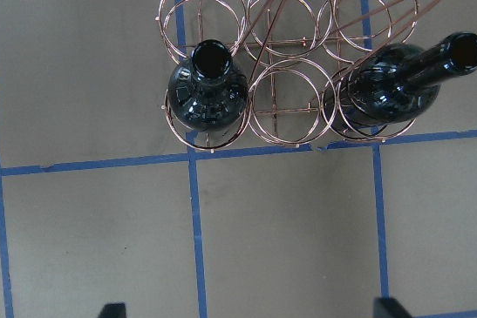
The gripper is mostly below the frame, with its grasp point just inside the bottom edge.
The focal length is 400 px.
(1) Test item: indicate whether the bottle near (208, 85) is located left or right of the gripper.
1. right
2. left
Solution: 2
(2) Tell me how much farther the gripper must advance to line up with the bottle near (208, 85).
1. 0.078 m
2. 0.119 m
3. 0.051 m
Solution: 2
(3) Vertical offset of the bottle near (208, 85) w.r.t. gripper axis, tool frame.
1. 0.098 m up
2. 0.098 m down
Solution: 1
